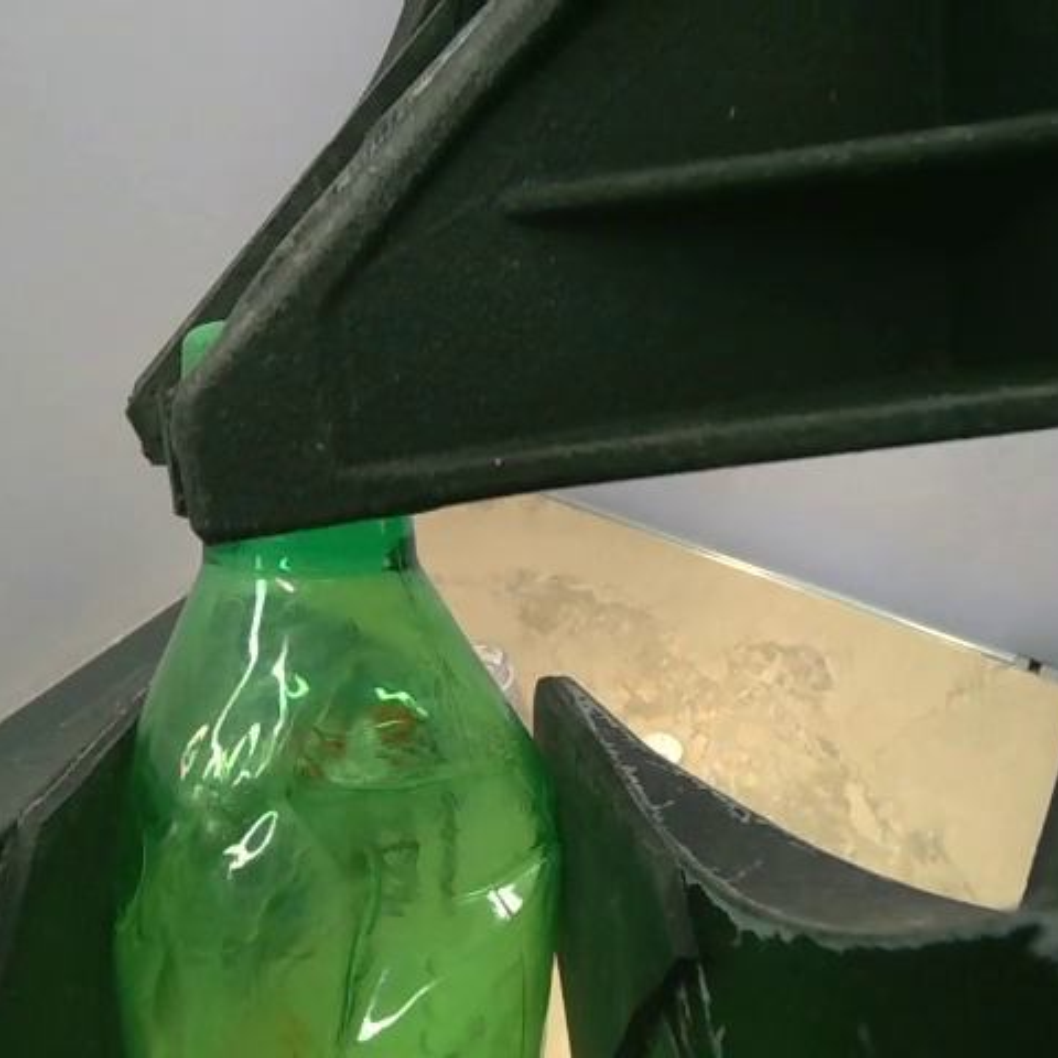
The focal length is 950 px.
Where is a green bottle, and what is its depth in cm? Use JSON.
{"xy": [342, 858], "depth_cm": 10.0}
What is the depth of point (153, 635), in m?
0.789
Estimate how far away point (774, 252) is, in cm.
8.6
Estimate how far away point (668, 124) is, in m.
0.085
